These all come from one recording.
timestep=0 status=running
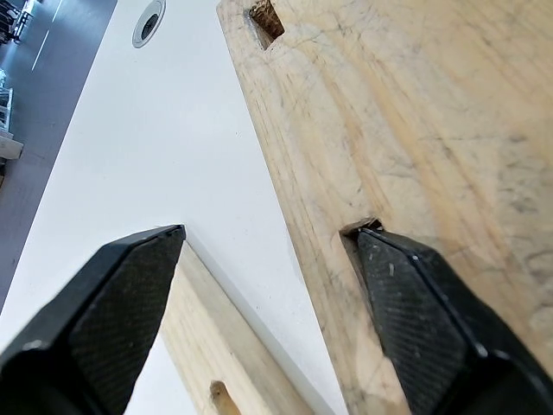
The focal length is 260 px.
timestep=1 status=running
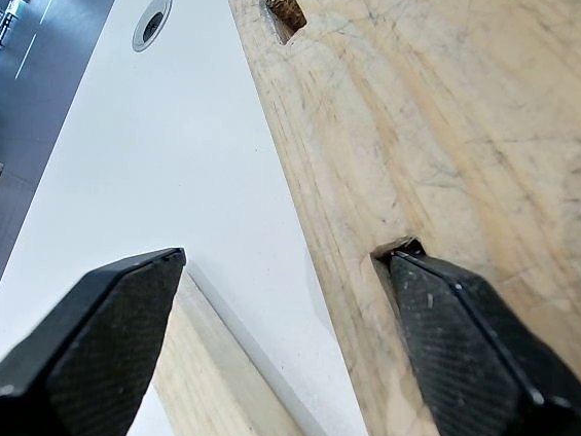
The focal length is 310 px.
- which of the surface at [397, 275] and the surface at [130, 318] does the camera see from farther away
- The surface at [397, 275].
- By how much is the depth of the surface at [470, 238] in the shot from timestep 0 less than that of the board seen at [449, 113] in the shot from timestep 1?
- 2.1 centimeters.
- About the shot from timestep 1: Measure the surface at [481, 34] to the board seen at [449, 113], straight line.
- About 2.7 centimeters.
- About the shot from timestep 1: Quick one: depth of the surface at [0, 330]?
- About 31.8 centimeters.
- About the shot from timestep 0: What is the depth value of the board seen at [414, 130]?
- About 9.2 centimeters.
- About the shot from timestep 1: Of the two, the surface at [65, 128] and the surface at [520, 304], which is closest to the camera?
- The surface at [520, 304].
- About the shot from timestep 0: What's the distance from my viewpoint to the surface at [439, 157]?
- About 8.6 centimeters.
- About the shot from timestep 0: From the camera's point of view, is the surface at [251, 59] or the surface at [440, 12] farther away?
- The surface at [251, 59].
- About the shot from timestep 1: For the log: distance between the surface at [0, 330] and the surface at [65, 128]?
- About 23.2 centimeters.
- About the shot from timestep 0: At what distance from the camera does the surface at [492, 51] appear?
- About 8.3 centimeters.
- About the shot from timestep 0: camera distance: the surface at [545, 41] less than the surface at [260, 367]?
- Yep.
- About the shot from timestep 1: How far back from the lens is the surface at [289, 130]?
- About 12.5 centimeters.
